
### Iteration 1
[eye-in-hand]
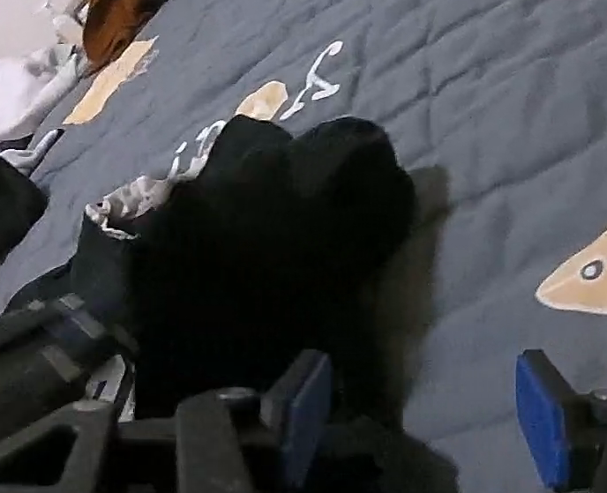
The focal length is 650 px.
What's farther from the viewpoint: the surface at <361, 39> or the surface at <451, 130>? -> the surface at <361, 39>
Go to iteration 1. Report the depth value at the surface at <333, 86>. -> 46.1 cm

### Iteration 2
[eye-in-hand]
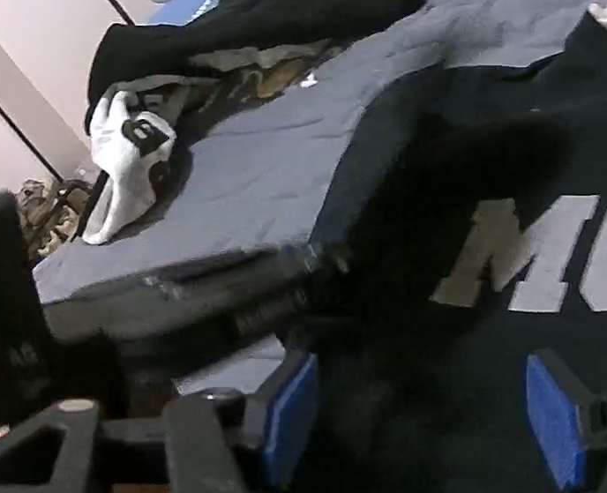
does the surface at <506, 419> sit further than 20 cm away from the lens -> yep
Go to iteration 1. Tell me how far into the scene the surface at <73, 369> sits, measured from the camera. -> 19.0 cm
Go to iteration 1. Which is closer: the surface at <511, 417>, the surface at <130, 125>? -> the surface at <511, 417>

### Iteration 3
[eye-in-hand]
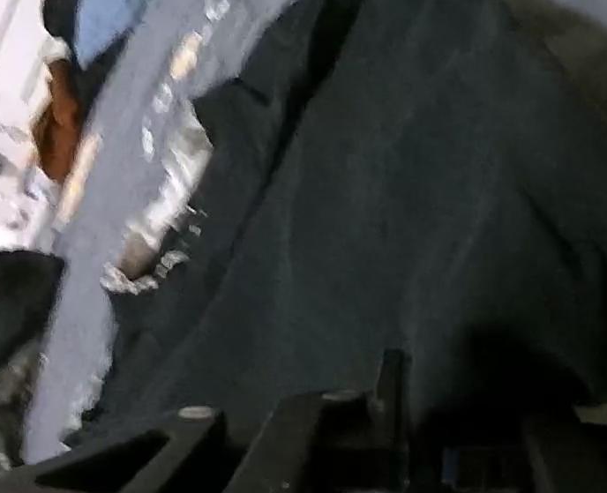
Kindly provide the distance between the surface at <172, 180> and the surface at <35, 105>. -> 180.1 cm
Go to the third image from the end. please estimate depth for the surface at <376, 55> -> 45.0 cm
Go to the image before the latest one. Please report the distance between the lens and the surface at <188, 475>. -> 7.5 cm

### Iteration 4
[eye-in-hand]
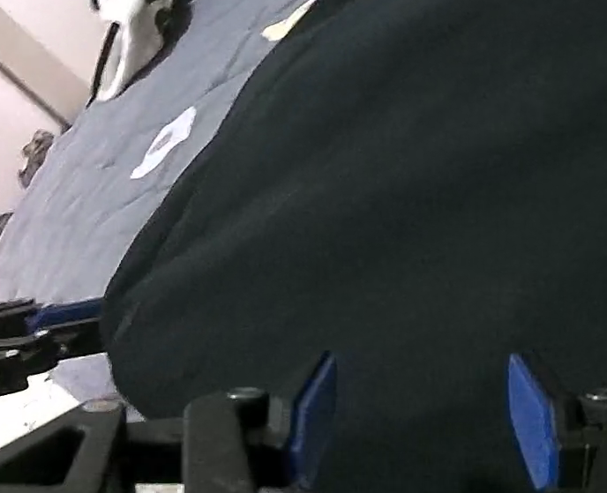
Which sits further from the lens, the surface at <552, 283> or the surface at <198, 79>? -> the surface at <198, 79>
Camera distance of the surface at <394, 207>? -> 23.8 cm
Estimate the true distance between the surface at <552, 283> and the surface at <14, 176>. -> 247.0 cm
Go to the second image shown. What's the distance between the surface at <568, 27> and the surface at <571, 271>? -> 25.5 cm
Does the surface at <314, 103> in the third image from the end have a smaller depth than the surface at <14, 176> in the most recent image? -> yep
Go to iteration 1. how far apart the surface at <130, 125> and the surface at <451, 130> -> 49.5 cm
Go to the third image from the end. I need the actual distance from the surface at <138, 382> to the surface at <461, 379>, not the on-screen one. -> 15.6 cm
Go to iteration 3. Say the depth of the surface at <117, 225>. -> 70.9 cm
